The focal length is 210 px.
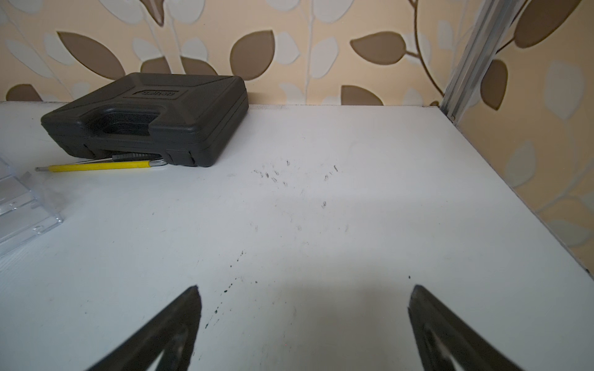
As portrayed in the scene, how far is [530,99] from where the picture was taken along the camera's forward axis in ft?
0.89

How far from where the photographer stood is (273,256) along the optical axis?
209 mm

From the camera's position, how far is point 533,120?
0.874 feet

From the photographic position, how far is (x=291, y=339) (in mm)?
161

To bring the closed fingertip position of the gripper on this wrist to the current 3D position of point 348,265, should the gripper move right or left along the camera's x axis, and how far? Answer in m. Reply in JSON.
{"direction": "right", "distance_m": 0.045}

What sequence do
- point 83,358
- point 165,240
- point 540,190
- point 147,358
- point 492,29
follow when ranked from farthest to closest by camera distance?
point 492,29, point 540,190, point 165,240, point 83,358, point 147,358

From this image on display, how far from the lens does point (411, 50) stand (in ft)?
1.34

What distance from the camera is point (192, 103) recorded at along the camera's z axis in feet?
0.98

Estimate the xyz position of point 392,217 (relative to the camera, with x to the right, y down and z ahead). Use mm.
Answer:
(106, 38, 242)

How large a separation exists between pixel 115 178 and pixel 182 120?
0.13m

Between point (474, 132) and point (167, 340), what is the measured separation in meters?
0.47

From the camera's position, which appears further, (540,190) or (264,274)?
(540,190)

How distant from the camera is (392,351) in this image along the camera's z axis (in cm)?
15.6

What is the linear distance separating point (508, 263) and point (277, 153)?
0.30 meters

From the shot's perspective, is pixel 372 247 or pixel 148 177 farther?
pixel 148 177

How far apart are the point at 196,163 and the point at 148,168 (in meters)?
0.08

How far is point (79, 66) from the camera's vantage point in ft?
1.43

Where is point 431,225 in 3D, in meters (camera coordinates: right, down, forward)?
(0.145, 0.046, 0.234)

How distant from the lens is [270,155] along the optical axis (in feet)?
1.08

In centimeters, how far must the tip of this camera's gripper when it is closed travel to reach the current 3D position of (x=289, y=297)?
9.8

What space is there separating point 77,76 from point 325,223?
0.61m

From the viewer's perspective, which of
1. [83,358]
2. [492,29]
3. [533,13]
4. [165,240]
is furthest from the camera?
[492,29]

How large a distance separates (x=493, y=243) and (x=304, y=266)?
20.1 centimetres

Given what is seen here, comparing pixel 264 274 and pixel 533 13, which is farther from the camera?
pixel 533 13

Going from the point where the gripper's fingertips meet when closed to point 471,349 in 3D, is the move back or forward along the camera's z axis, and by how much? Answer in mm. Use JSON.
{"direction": "back", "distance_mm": 32}

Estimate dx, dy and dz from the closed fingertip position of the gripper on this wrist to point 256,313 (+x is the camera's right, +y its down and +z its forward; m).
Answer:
(-0.038, 0.052, 0.079)

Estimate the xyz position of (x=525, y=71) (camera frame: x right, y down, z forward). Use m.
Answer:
(0.308, -0.142, 0.285)
